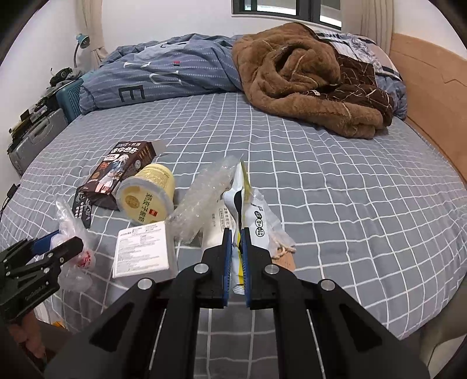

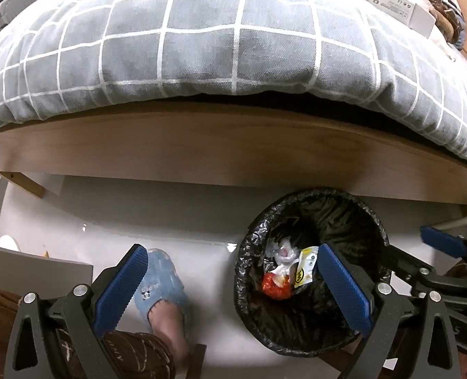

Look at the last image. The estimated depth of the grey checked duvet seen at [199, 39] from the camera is 10.5 cm.
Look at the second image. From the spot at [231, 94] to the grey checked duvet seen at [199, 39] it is 4.4 cm.
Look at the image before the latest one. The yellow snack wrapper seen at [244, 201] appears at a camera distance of 13.2 cm.
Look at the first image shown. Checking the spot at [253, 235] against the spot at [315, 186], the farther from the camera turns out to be the spot at [315, 186].
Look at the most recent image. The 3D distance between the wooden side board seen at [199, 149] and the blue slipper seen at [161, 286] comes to 38.6 cm.
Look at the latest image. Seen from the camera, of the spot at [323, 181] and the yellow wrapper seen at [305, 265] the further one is the yellow wrapper seen at [305, 265].
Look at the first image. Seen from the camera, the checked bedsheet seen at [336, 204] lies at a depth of 28.0 cm.
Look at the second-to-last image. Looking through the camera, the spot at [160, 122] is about 52.9 cm away.
